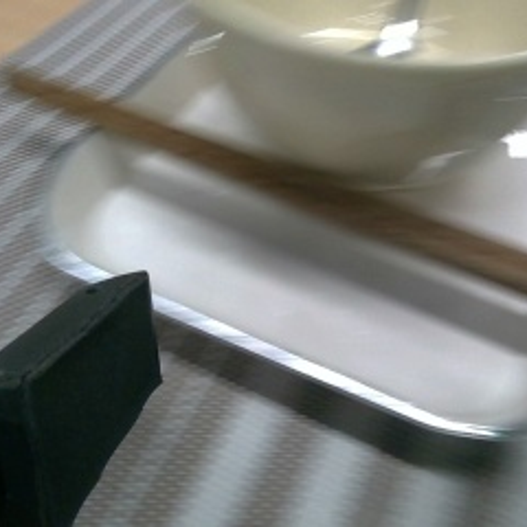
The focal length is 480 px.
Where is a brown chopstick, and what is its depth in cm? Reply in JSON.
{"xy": [308, 203], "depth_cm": 13.5}
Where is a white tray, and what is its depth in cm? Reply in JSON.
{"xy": [286, 330], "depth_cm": 13.2}
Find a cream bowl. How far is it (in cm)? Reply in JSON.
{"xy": [396, 66], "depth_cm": 9.3}
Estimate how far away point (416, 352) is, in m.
0.131
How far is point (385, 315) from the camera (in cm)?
13.6
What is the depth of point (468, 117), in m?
0.108
